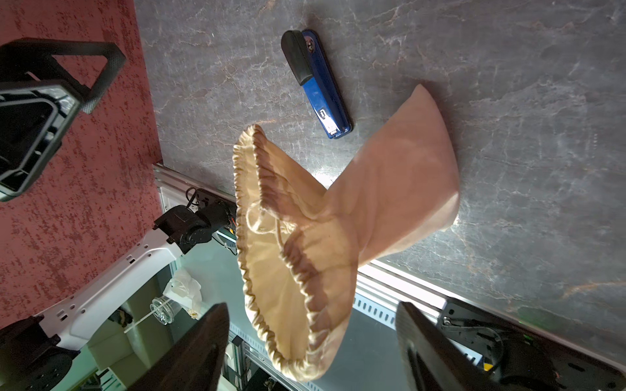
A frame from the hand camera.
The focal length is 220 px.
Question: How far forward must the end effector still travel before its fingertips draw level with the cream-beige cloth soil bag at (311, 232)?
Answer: Approximately 4 cm.

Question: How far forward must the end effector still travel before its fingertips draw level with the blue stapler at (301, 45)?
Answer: Approximately 28 cm.

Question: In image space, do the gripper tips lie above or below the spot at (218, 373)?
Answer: Above.

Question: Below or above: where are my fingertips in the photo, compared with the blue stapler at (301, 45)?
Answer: Below.

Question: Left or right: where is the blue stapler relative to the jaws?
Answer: Left.

